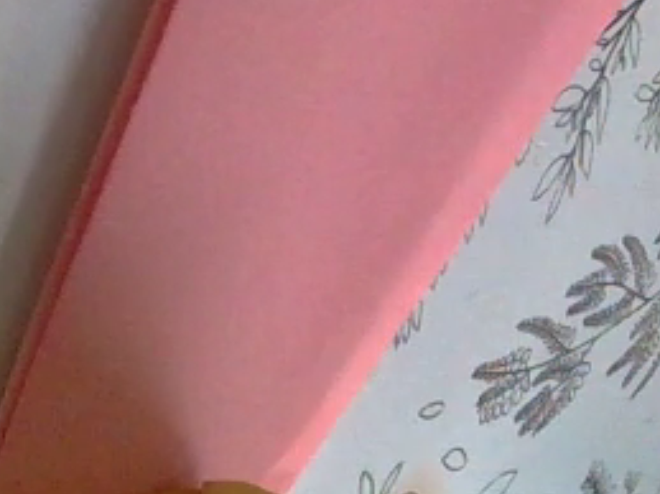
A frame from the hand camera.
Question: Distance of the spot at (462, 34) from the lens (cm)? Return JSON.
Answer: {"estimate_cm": 9.7}

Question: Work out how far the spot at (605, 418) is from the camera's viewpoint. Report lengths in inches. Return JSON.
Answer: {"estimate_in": 6.7}

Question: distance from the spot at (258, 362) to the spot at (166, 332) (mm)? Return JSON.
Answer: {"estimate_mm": 12}

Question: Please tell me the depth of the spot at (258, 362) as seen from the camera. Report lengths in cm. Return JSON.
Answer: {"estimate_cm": 9.0}

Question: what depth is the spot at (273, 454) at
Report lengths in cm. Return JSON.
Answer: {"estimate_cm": 9.7}

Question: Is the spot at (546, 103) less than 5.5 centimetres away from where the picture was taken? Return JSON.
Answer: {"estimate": false}

